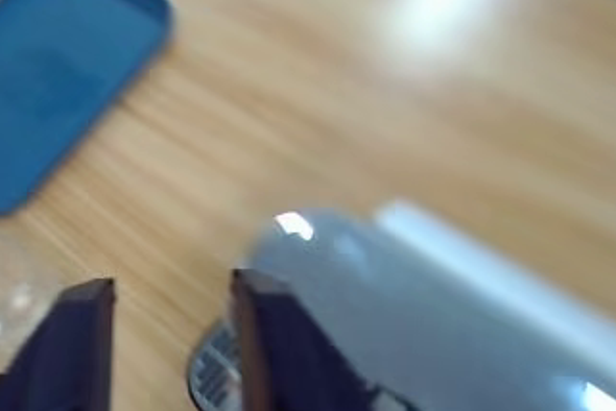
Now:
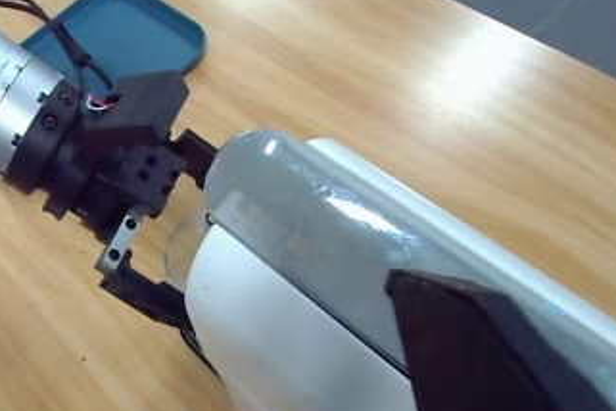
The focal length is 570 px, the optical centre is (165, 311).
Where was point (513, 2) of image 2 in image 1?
out of view
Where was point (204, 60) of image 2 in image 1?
[172, 38]
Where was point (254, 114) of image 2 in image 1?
[233, 95]
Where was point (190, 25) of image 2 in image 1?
out of view
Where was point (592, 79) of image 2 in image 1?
out of view
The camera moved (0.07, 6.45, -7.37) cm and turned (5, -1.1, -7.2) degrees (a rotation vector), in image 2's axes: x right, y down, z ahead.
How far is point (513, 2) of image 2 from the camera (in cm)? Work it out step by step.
Same point in image 1: out of view, so can't triangulate
Estimated depth: about 143.5 cm
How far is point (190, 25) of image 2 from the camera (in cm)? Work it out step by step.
Same point in image 1: out of view, so can't triangulate
Estimated depth: about 56.2 cm
